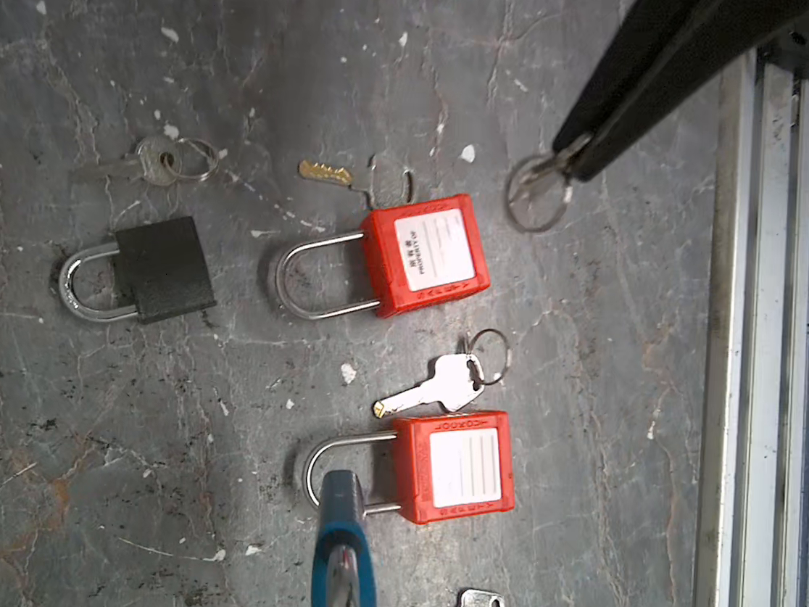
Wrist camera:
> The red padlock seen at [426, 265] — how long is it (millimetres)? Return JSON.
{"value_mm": 86}
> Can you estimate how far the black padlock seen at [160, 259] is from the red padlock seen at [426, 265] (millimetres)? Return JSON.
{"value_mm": 101}
